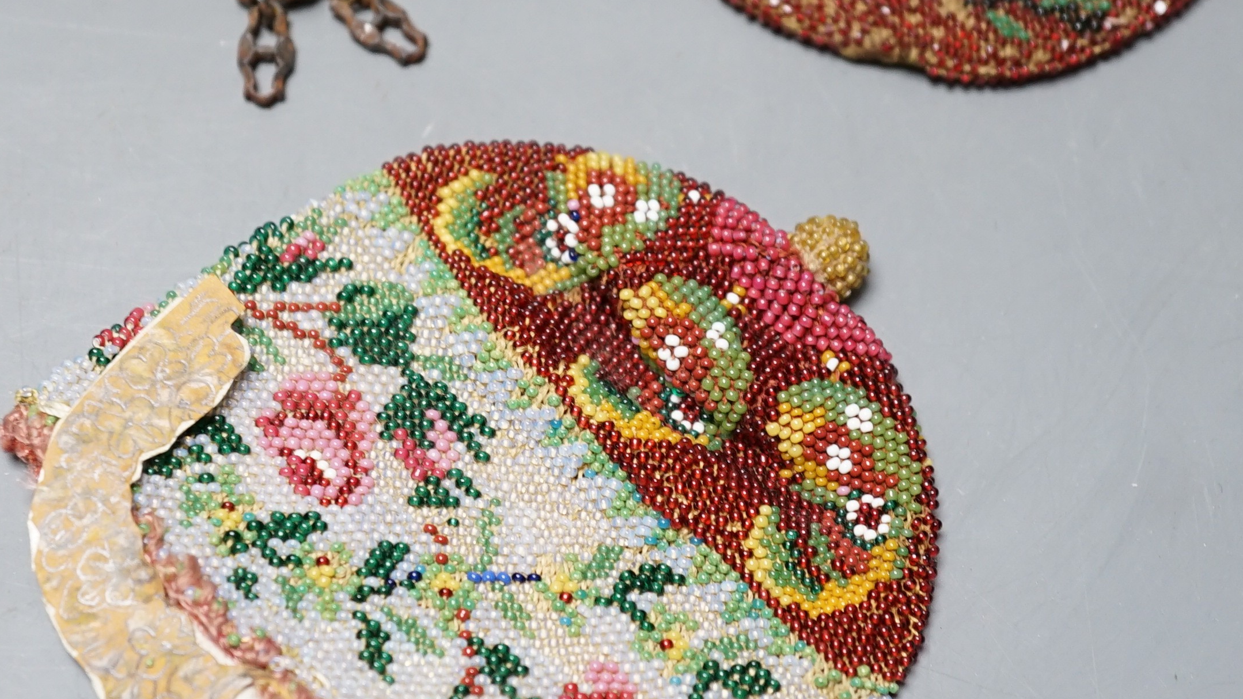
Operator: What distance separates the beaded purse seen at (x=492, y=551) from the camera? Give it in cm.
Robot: 35.5
